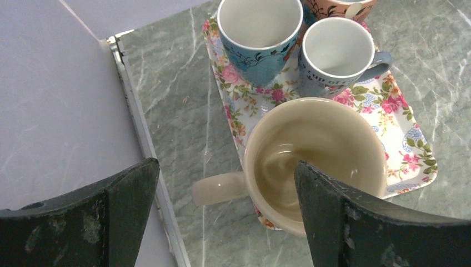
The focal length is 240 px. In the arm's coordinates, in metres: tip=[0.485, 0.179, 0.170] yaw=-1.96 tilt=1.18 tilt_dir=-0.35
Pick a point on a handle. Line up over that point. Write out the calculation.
Handle: pixel (220, 188)
Where the gripper would land: (230, 170)
Gap right in the image ≈ -0.007 m
Gap up in the image ≈ -0.014 m
Image right, in the arm's axes = (cos(yaw), sin(yaw)) = (cos(-1.96), sin(-1.96)) = (-0.379, -0.925)
Image up, in the arm's axes = (-sin(yaw), cos(yaw)) = (0.925, -0.379)
Move = gap right × image right + gap up × image up = -0.007 × (-0.379, -0.925) + (-0.014) × (0.925, -0.379) = (-0.010, 0.012) m
Target = tip + move = (0.485, 0.179) + (-0.010, 0.012) = (0.475, 0.191) m
Distance to move = √((-0.010)² + 0.012²) = 0.016 m
Lined up to begin with (within 0.02 m)? 0.016 < 0.02, so yes
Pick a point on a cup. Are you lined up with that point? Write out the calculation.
Cup: pixel (259, 23)
Where the gripper would land: (230, 170)
Gap right in the image ≈ 0.025 m
Gap up in the image ≈ 0.161 m
Image right, in the arm's axes = (cos(yaw), sin(yaw)) = (cos(-1.96), sin(-1.96)) = (-0.379, -0.925)
Image up, in the arm's axes = (-sin(yaw), cos(yaw)) = (0.925, -0.379)
Move = gap right × image right + gap up × image up = 0.025 × (-0.379, -0.925) + 0.161 × (0.925, -0.379) = (0.139, -0.084) m
Target = tip + move = (0.485, 0.179) + (0.139, -0.084) = (0.624, 0.095) m
Distance to move = √(0.139² + (-0.084)²) = 0.162 m
Lined up (within 0.02 m)? 0.162 ≥ 0.02, so no
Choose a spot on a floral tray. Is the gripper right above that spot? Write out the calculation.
Floral tray: pixel (373, 97)
Where the gripper would land: (230, 170)
Gap right in the image ≈ 0.171 m
Gap up in the image ≈ 0.111 m
Image right, in the arm's axes = (cos(yaw), sin(yaw)) = (cos(-1.96), sin(-1.96)) = (-0.379, -0.925)
Image up, in the arm's axes = (-sin(yaw), cos(yaw)) = (0.925, -0.379)
Move = gap right × image right + gap up × image up = 0.171 × (-0.379, -0.925) + 0.111 × (0.925, -0.379) = (0.038, -0.200) m
Target = tip + move = (0.485, 0.179) + (0.038, -0.200) = (0.523, -0.021) m
Distance to move = √(0.038² + (-0.200)²) = 0.204 m
Lined up (within 0.02 m)? 0.204 ≥ 0.02, so no
